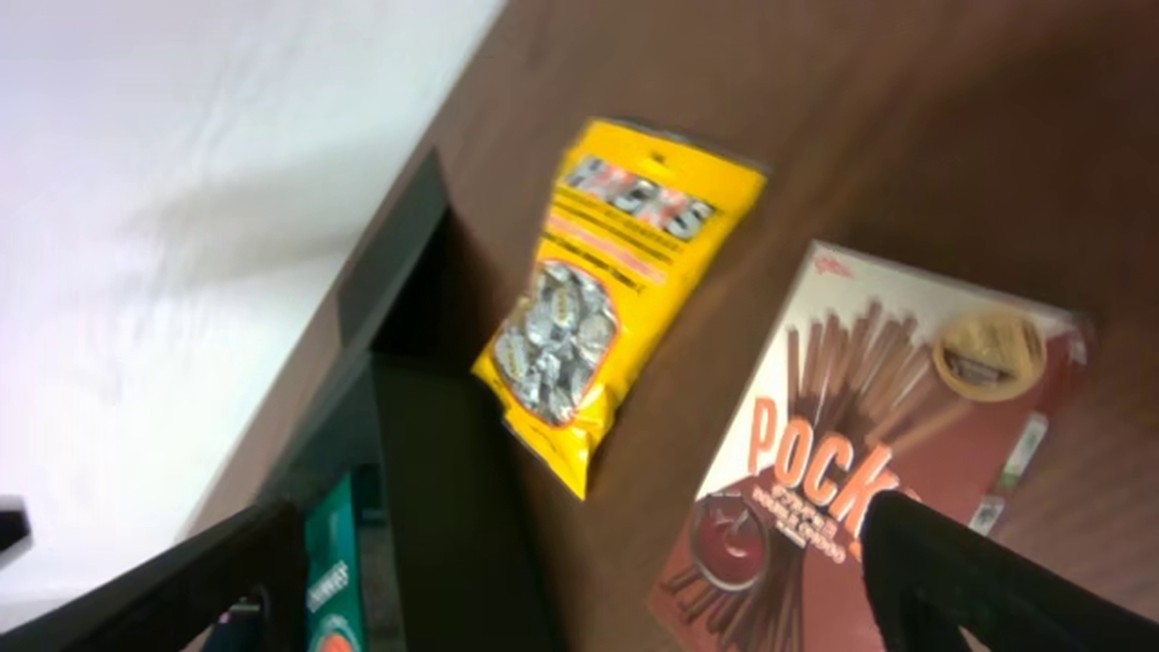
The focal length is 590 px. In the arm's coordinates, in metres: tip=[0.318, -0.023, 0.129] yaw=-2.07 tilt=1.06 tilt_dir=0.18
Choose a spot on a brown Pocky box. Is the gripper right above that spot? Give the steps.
Brown Pocky box: pixel (919, 368)
Spot straight below the gripper: (905, 531)
Gap right in the picture: about 0.019 m
Gap up in the picture: about 0.045 m
Picture right, in the arm's axes = (cos(yaw), sin(yaw)) = (cos(-2.07), sin(-2.07)) = (-0.479, -0.878)
Picture up, in the arm's axes = (-sin(yaw), cos(yaw)) = (0.878, -0.479)
Move = gap right * picture right + gap up * picture up = 0.019 * (-0.479, -0.878) + 0.045 * (0.878, -0.479) = (0.030, -0.038) m
Goal = tip + move = (0.318, -0.023) + (0.030, -0.038) = (0.348, -0.061) m
Distance to move = sqrt(0.030^2 + (-0.038)^2) = 0.048 m
Lined up (within 0.02 m)? 0.048 >= 0.02, so no
